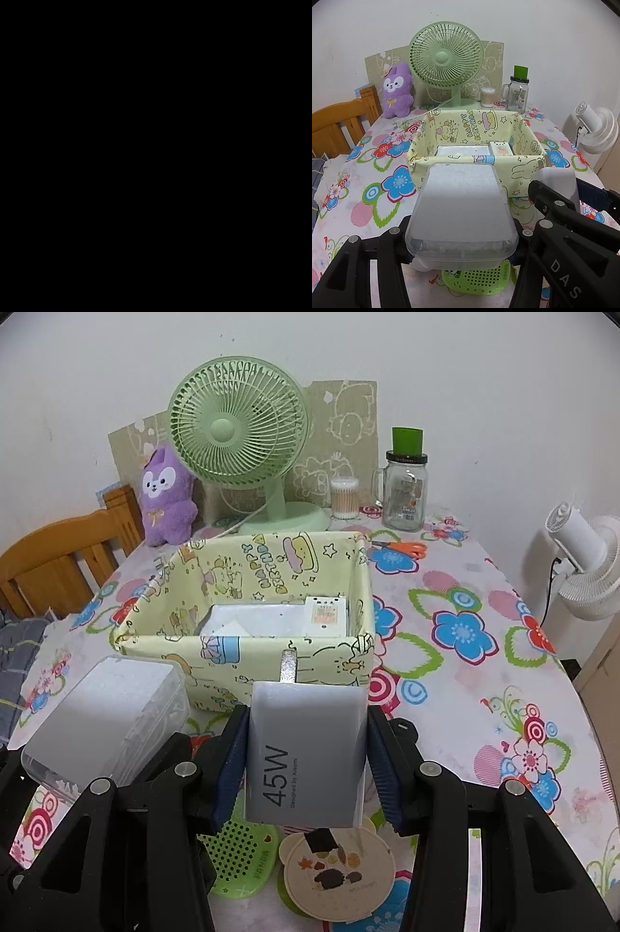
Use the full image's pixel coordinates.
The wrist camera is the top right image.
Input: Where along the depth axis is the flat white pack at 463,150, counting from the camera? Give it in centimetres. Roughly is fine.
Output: I'd say 33 centimetres.
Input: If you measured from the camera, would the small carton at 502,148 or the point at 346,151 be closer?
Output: Going with the small carton at 502,148.
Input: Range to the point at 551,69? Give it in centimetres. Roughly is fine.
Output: Somewhere near 54 centimetres.
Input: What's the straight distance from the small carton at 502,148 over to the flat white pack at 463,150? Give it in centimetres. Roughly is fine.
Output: They're about 9 centimetres apart.
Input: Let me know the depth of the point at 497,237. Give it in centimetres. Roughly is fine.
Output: About 6 centimetres from the camera.
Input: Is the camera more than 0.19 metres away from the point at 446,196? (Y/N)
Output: N.
